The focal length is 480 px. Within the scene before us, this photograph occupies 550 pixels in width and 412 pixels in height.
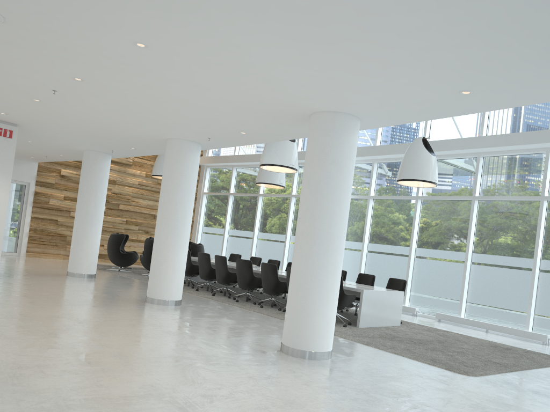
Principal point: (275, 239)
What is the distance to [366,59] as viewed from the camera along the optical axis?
14.0 feet

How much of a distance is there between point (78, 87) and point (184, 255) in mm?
3648

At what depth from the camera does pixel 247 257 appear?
58.2 ft

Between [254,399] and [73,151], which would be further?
[73,151]

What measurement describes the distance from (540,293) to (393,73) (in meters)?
8.15

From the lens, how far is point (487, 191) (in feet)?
38.3

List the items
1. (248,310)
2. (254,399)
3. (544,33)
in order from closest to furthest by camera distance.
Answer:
1. (544,33)
2. (254,399)
3. (248,310)

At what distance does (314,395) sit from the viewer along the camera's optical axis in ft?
14.6

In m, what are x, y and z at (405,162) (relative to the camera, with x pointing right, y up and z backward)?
(2.82, 1.64, -10.25)

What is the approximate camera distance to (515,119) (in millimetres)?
11365

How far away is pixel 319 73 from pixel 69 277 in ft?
28.9

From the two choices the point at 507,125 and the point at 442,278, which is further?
the point at 442,278

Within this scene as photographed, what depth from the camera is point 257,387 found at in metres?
4.47

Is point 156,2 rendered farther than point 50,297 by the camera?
No

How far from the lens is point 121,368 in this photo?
452 cm

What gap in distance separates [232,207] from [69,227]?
5.91m

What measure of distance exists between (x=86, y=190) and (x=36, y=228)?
207 inches

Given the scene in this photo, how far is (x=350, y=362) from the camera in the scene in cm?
602

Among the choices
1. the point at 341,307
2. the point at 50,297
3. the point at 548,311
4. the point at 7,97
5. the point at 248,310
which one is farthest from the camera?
the point at 548,311

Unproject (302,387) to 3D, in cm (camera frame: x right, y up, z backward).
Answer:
(27, -145, -466)

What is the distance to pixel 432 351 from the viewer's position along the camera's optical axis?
7.45 metres

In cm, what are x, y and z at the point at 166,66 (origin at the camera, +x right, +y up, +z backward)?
(-116, 185, -510)

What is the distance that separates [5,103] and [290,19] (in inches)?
240
